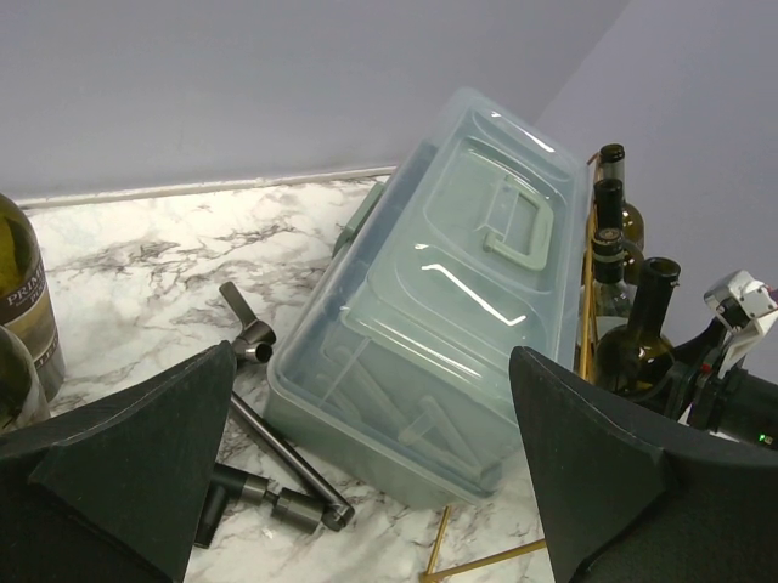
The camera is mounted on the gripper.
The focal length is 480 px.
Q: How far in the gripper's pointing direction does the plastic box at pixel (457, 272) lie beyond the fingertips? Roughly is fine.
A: About 7in along the axis.
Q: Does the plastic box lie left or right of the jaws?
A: I'm going with right.
